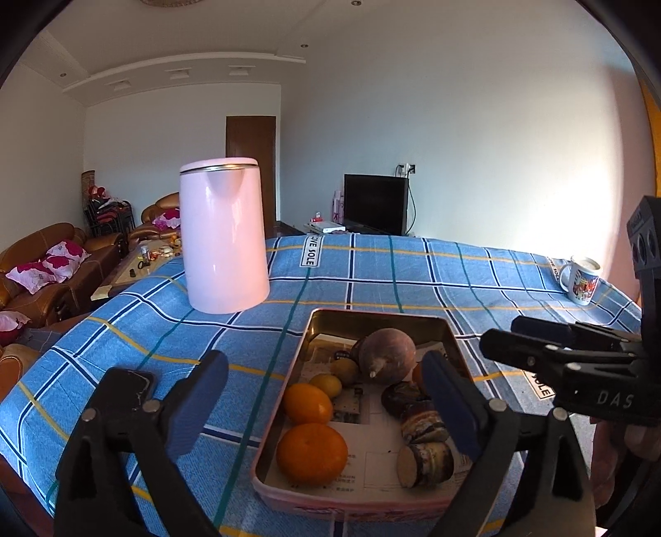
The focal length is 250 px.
Taking depth into account, the point at column 512, row 124 and the point at column 410, row 221 are 1.1 meters apart.
In the depth comparison of the point at column 150, row 126 and the point at column 346, row 112, the closer one is the point at column 346, row 112.
The estimated depth of the point at column 286, row 330 from the camera is 0.3 meters.
The camera is separated from the point at column 120, row 191 by 2.8 meters.
